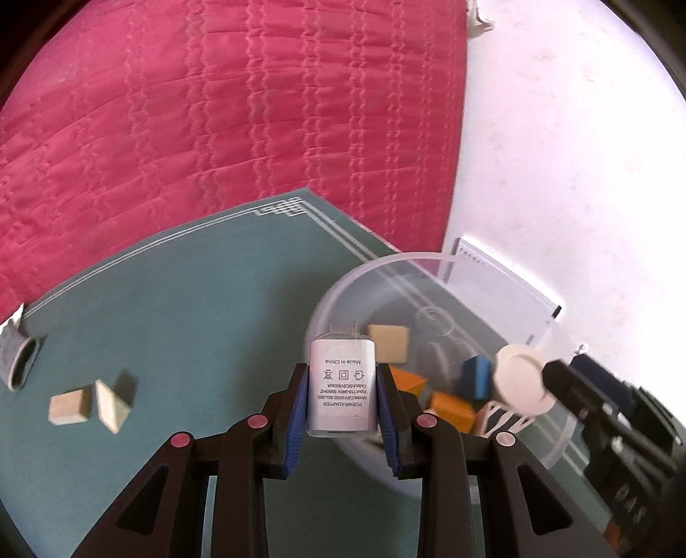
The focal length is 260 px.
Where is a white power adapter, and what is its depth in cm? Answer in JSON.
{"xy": [342, 386], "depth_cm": 10.7}
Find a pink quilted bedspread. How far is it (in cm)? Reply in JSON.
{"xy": [215, 107], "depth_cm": 30.0}
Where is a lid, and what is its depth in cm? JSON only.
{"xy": [521, 382], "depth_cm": 16.5}
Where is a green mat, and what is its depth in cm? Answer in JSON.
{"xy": [193, 322], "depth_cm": 22.9}
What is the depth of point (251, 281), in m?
0.274
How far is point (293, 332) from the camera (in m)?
0.227
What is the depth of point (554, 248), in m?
0.539
